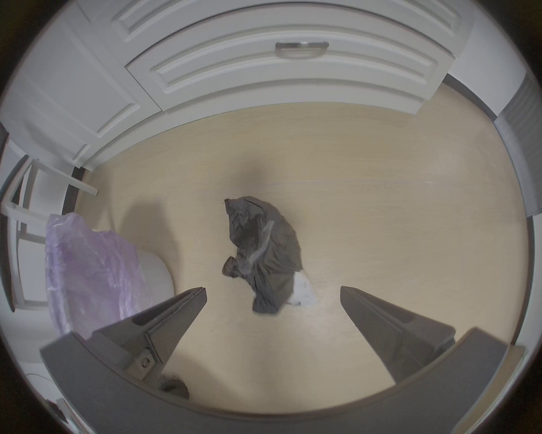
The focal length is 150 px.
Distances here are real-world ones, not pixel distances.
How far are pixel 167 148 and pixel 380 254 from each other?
626mm

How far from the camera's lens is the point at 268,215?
0.115 m

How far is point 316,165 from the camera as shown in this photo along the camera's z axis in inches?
11.60

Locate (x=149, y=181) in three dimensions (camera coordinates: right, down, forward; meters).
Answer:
(-0.371, -0.110, 0.360)

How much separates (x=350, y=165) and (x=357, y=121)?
151 millimetres

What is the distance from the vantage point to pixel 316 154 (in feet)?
0.987

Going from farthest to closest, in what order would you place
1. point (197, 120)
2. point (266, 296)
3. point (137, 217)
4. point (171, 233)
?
point (197, 120) → point (137, 217) → point (171, 233) → point (266, 296)

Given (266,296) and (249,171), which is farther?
(249,171)

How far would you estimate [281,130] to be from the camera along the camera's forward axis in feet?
1.078

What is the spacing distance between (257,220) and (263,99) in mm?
396

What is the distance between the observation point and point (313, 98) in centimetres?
32.6

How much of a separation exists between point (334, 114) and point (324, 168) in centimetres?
18.0

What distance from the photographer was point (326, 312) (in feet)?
0.748

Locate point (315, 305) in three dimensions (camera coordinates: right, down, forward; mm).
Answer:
(80, 158, 235)

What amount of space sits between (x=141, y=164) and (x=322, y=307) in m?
0.663

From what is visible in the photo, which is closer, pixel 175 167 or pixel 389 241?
pixel 389 241

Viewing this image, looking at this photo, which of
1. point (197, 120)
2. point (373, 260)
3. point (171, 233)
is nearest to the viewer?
point (373, 260)

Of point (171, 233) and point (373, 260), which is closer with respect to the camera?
point (373, 260)

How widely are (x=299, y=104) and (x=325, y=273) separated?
1.398 feet

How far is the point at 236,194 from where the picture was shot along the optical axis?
0.998 ft

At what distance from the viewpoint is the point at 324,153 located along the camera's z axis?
299 millimetres

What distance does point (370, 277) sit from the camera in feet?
0.757

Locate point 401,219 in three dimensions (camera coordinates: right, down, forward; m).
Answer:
(0.274, 0.005, 0.245)
